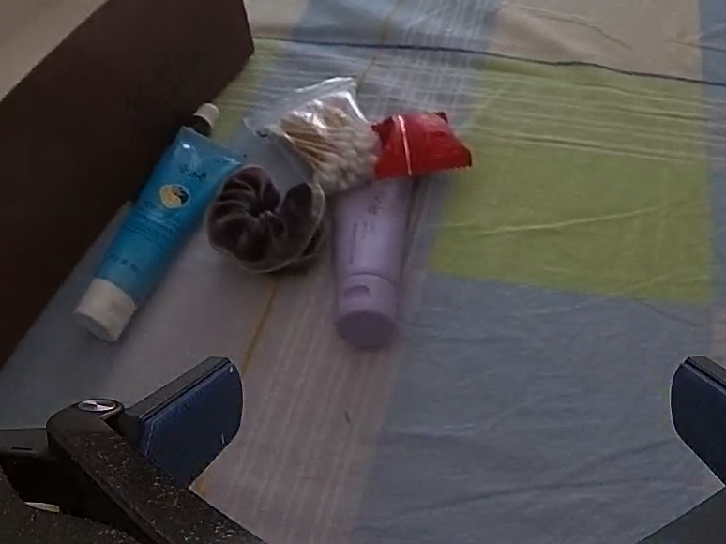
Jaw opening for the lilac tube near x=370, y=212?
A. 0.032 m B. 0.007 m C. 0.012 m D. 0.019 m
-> A
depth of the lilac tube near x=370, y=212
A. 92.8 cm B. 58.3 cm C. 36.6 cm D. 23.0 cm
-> C
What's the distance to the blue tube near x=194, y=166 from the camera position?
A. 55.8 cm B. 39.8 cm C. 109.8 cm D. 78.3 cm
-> B
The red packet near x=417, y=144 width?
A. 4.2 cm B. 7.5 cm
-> A
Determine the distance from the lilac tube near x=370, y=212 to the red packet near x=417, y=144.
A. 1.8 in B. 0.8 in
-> A
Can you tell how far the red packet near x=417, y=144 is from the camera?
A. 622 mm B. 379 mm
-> B
